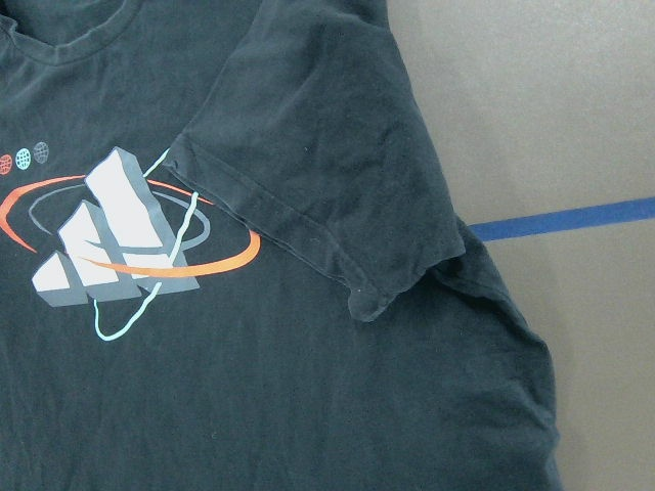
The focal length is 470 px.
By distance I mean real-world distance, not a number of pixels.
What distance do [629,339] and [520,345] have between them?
4.9cm

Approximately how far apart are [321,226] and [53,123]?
25.6 cm

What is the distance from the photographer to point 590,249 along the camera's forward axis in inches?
9.17

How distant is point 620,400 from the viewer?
0.743 ft

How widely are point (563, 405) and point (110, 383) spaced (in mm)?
302

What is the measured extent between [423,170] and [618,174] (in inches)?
3.67

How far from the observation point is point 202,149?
314mm

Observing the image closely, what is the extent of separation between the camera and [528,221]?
0.244 meters

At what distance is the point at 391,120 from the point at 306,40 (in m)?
0.079

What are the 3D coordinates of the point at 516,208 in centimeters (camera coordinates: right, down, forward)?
(9.8, -1.9, 24.7)

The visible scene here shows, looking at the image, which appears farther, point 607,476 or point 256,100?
point 256,100

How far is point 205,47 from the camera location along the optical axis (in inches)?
12.80

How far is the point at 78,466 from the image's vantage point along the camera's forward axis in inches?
14.11

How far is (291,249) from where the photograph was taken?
0.294 m

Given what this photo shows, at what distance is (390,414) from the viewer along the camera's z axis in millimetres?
267

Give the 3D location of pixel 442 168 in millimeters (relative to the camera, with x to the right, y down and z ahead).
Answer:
(63, -42, 264)

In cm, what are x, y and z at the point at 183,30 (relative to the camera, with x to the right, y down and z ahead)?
(-10.2, -15.0, 33.2)

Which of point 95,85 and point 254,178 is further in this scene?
point 95,85

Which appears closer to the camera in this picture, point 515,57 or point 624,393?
point 624,393

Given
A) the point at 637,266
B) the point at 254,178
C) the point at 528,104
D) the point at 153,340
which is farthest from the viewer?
the point at 153,340

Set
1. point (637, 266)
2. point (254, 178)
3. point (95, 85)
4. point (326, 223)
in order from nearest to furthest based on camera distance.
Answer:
point (637, 266)
point (326, 223)
point (254, 178)
point (95, 85)

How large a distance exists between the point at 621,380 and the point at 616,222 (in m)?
0.076

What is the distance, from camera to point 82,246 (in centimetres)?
36.7
